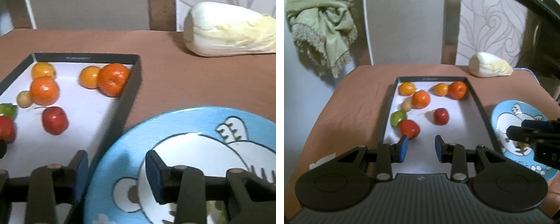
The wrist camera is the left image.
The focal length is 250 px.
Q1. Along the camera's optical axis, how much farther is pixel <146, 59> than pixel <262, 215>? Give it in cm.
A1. 33.4

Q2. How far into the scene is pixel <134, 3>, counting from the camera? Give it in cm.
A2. 48.6

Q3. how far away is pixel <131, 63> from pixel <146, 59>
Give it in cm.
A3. 6.7

